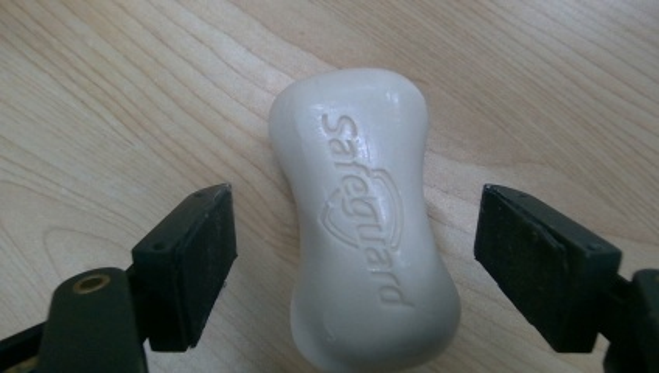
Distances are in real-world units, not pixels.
Question: distance from pixel (69, 89) to pixel (442, 205)?
Answer: roughly 14.8 cm

Question: Depth to pixel (249, 123), please.
Answer: 12.7 cm or so.

Question: At what distance from the camera does pixel (536, 128) appear?
Answer: Somewhere near 12.7 cm.

Question: how far away is pixel (280, 76) from pixel (470, 72)
Answer: The distance is about 7.3 cm.

Question: Distance between pixel (249, 123) and pixel (536, 128) please
Answer: About 10.8 cm apart.

Question: Let me know the depth of pixel (442, 205).
Answer: Approximately 12.3 cm.

